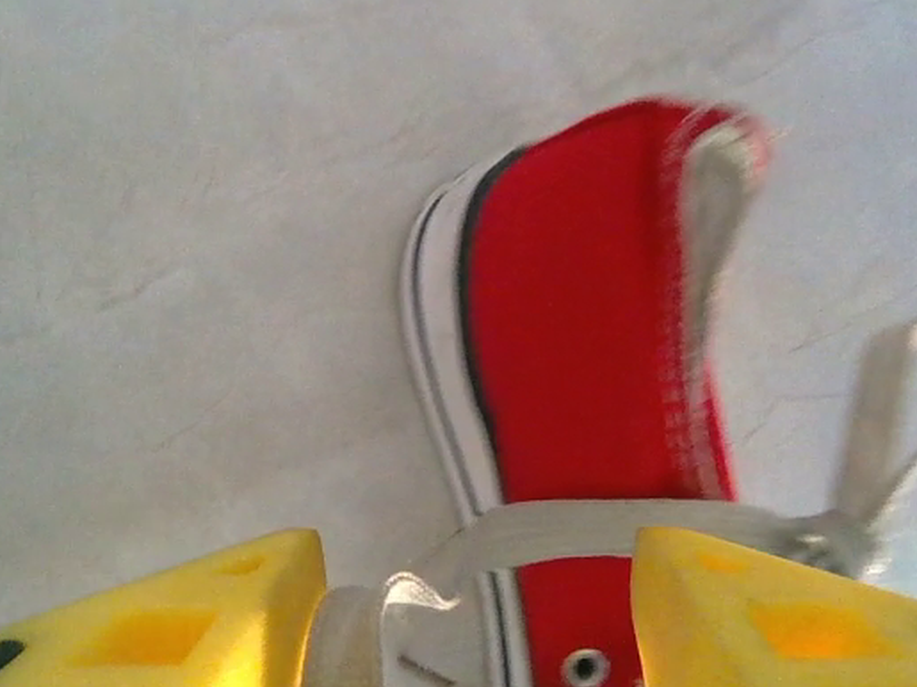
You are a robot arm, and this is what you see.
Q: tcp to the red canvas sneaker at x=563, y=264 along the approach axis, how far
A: 5.2 centimeters.
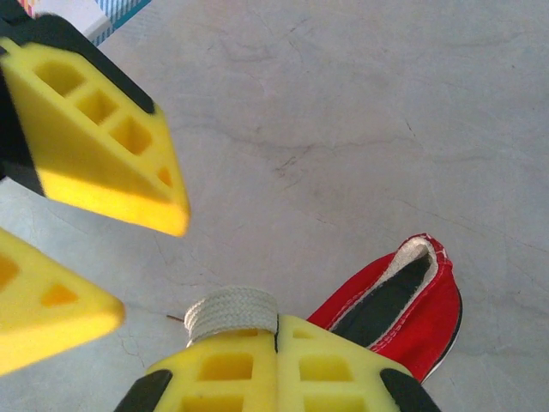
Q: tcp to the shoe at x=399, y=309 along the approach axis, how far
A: 6.4 centimeters.
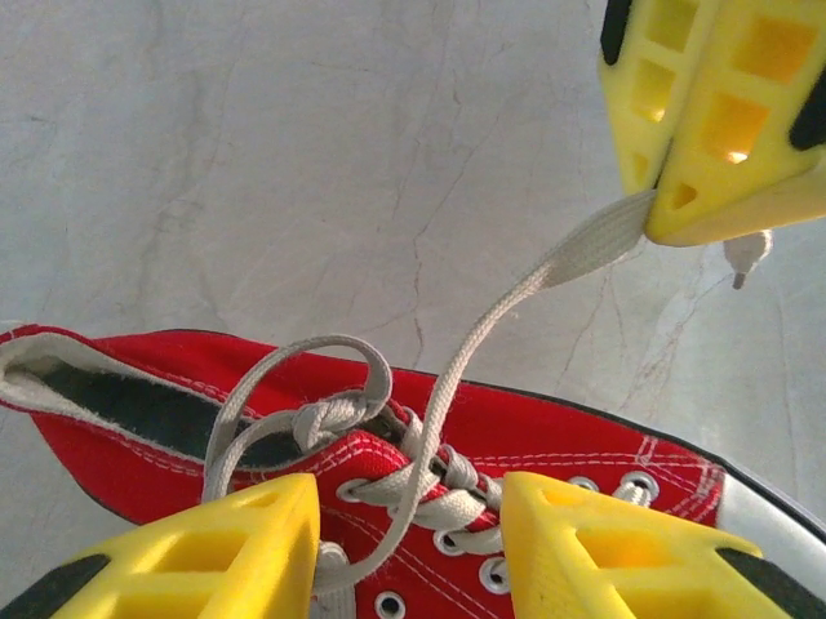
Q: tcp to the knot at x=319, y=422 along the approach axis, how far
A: 2.4 centimeters.
